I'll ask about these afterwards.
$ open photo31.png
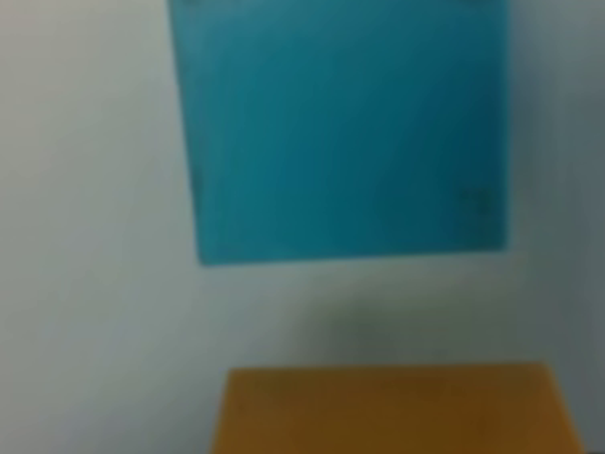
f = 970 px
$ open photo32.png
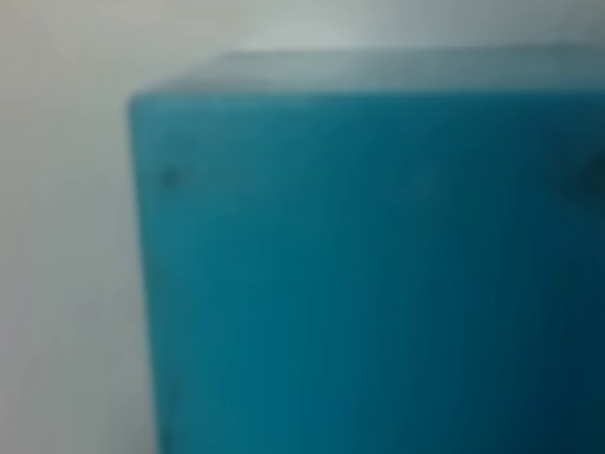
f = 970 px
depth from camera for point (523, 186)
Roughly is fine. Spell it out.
eight centimetres
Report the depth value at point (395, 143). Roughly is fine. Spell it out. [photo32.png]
eight centimetres
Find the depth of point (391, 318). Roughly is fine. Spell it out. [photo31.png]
seventeen centimetres
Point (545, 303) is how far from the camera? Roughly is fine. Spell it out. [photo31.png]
seventeen centimetres
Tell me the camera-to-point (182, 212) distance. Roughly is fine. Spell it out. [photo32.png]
eight centimetres
